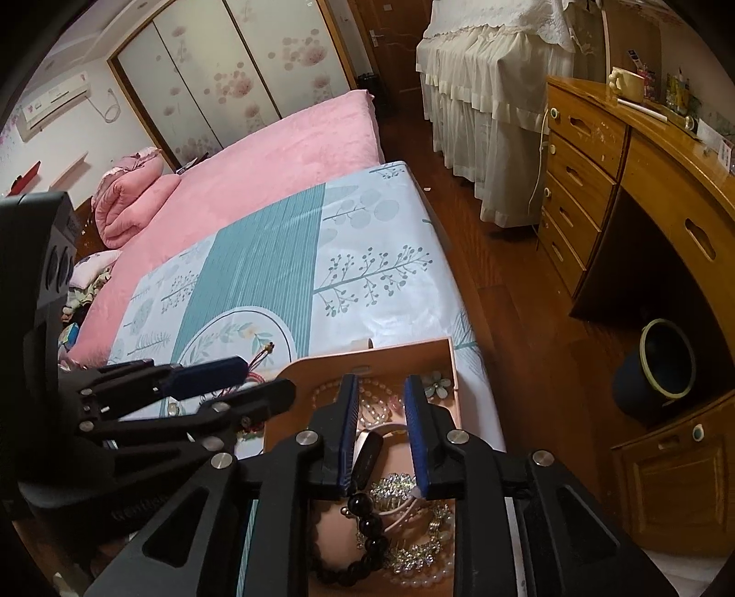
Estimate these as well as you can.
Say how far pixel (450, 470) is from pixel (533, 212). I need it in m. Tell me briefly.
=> Roughly 1.197 metres in a straight line.
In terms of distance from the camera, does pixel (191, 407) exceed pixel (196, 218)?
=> no
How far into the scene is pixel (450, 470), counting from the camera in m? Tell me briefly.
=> Somewhere near 0.069 metres.
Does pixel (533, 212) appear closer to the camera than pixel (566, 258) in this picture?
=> no
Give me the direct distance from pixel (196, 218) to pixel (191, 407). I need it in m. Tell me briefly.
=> 0.966 metres or so.
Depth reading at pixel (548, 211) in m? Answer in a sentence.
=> It's 0.827 metres away.
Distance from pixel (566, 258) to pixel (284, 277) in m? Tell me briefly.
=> roughly 0.893 metres
